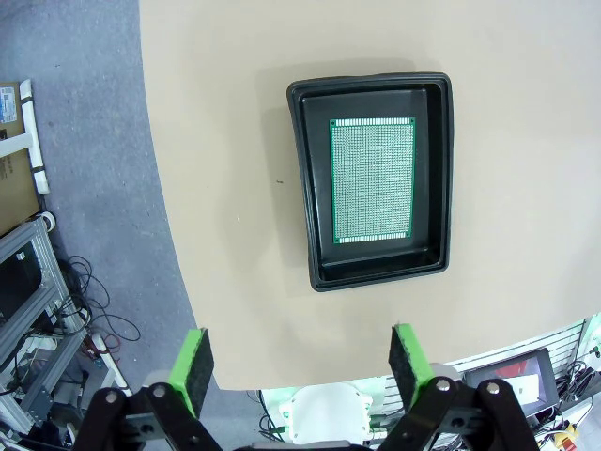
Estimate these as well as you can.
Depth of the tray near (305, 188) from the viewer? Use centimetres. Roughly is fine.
About 27 centimetres.
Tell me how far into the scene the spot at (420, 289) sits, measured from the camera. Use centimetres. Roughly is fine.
About 36 centimetres.
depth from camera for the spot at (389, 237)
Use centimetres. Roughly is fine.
About 33 centimetres.
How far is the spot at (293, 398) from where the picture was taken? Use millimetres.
About 598 millimetres.
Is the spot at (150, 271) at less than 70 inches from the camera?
Yep.
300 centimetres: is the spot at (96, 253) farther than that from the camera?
Nope.
